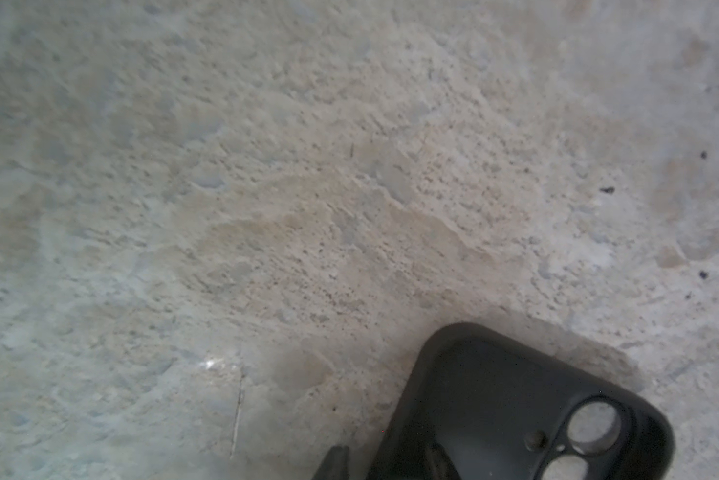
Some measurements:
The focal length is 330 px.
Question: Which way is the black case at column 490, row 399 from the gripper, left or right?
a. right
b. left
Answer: a

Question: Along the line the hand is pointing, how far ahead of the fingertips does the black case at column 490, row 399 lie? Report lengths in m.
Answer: 0.008 metres.

